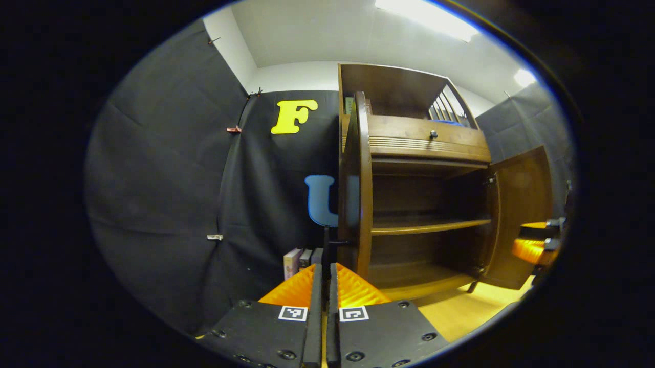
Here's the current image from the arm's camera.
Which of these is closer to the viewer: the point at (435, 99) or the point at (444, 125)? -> the point at (444, 125)
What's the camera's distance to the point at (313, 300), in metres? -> 0.068m
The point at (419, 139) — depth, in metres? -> 0.423m
